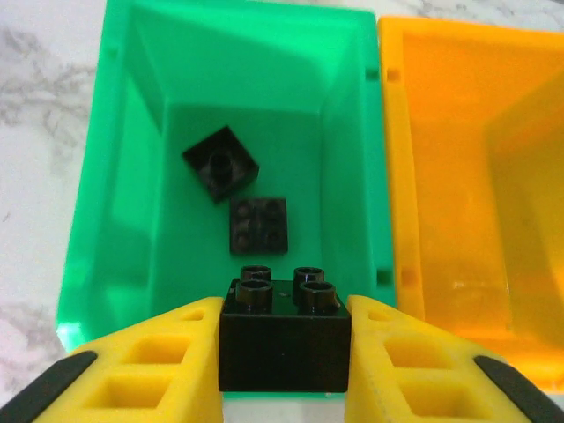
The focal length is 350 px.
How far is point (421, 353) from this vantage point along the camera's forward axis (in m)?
0.072

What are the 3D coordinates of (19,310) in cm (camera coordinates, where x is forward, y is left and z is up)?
(18.4, 14.1, -5.4)

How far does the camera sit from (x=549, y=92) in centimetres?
19.1

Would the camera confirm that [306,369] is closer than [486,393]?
No

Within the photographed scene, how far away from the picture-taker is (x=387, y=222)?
0.450ft

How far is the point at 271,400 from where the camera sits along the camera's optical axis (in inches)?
7.48

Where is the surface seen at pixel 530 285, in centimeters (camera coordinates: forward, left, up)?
(20.1, -14.8, -4.4)

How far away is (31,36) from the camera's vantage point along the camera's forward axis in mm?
221

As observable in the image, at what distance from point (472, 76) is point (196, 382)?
0.215 m

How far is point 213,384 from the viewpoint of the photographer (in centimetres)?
7.9

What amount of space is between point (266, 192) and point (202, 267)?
0.059m

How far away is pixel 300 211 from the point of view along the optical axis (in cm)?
21.2

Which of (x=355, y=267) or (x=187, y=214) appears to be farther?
(x=187, y=214)

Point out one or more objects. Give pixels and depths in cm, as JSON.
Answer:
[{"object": "black brick", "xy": [282, 351], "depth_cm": 8.1}, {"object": "orange bin", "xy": [467, 176], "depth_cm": 23.3}]

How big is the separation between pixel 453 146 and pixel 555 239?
84mm

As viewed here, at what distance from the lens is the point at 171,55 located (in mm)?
175

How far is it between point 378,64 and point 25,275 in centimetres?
21.3
